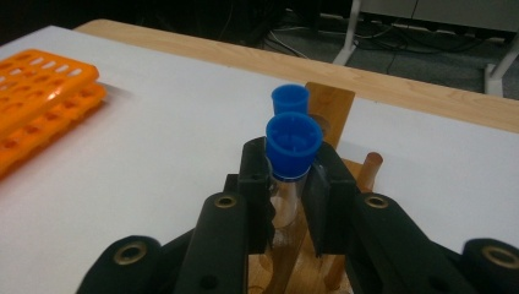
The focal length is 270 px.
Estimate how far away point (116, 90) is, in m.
0.35
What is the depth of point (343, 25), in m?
1.87
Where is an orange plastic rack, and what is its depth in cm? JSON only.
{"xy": [50, 91], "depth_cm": 26.8}
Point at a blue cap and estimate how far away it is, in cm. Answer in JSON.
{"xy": [294, 134], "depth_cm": 8.0}
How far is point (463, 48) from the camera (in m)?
1.58
